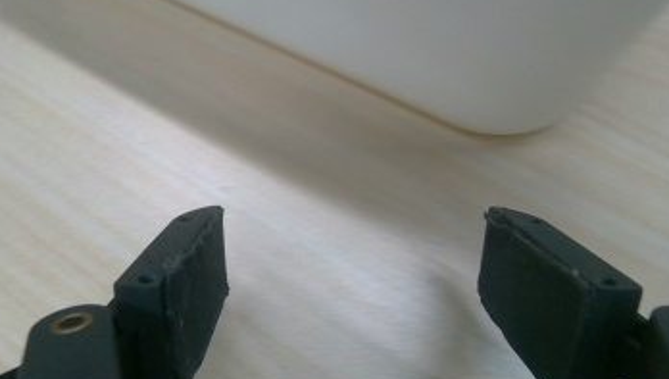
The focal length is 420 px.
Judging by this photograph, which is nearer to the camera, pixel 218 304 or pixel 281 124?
pixel 218 304

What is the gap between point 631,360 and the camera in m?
0.066

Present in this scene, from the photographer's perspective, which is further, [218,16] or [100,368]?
[218,16]

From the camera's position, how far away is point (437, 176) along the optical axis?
137 mm

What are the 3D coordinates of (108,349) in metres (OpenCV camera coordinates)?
(-0.031, 0.022, 0.054)

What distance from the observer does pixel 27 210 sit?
126 mm

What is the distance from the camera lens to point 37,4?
16.8 centimetres

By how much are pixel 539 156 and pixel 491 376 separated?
0.242 feet

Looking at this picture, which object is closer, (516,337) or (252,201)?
(516,337)

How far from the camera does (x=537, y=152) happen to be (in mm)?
144

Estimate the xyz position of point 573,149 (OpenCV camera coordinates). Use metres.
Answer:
(0.081, -0.014, 0.145)

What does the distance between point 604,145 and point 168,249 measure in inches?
5.67

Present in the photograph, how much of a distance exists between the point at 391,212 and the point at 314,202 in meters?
0.024

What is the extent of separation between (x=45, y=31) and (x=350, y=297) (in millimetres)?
157

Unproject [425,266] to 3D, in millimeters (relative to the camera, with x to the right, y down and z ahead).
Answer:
(26, 22, 122)

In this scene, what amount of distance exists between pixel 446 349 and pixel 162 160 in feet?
0.341

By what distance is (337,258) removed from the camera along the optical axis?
0.400 feet

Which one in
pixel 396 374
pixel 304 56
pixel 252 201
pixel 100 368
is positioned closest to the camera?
pixel 100 368

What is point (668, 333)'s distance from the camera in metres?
0.062

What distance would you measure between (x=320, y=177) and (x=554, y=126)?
0.085m

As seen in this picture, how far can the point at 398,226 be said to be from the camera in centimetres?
12.8

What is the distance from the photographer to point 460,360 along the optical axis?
111 mm

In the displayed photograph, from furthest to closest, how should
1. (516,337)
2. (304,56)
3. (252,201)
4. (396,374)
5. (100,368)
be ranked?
(304,56), (252,201), (396,374), (516,337), (100,368)
